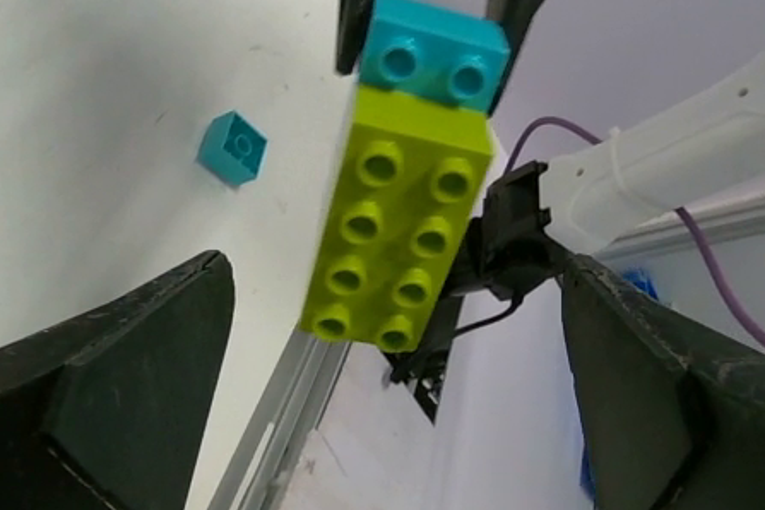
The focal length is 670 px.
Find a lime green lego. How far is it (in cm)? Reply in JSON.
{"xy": [418, 154], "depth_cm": 14.5}
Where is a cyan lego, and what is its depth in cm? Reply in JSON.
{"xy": [428, 52], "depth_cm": 15.2}
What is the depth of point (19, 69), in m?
0.319
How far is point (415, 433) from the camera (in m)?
0.525
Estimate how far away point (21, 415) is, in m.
0.071
